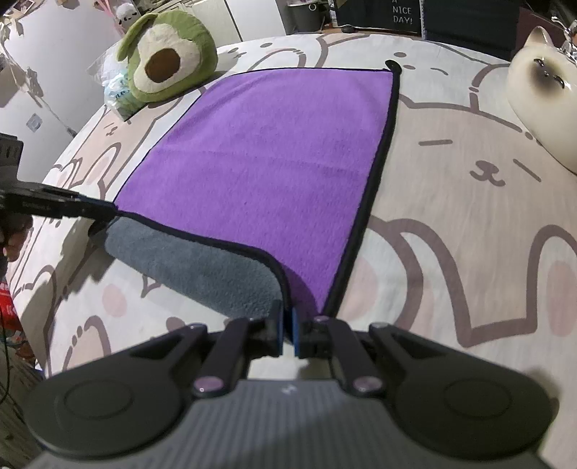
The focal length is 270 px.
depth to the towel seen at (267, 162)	9.7 inches.
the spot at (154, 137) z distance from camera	13.8 inches.
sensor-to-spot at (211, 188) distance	9.8 inches.
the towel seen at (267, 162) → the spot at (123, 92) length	15.7 inches.
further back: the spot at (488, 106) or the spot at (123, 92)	The spot at (123, 92).
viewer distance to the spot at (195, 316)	7.7 inches.
